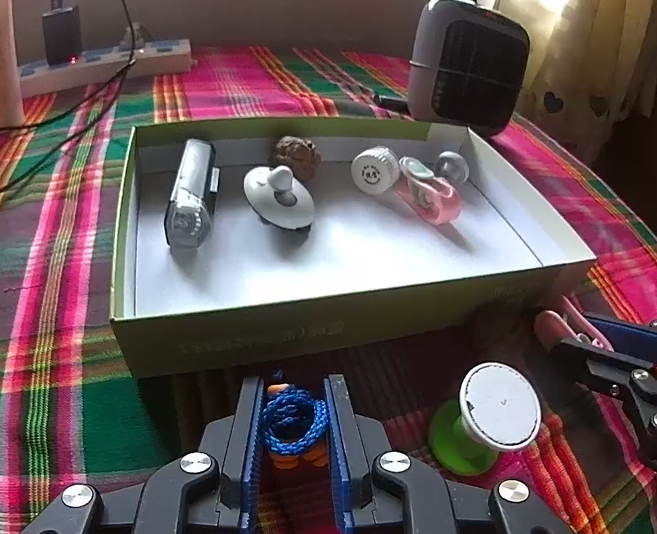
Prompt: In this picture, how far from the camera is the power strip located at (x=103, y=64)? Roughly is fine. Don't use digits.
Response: Three hundred twenty-six millimetres

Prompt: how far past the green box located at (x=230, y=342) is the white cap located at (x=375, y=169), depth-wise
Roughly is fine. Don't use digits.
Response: One hundred one millimetres

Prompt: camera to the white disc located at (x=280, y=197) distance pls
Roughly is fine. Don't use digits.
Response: One hundred ninety-three millimetres

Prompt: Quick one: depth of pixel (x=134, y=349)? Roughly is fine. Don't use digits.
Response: One hundred fifteen millimetres

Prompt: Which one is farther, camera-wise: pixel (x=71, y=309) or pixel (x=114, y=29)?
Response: Pixel (x=114, y=29)

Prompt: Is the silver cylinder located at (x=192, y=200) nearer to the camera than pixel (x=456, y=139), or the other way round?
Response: The silver cylinder located at (x=192, y=200)

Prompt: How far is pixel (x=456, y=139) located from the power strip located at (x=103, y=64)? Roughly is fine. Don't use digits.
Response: Three hundred sixty millimetres

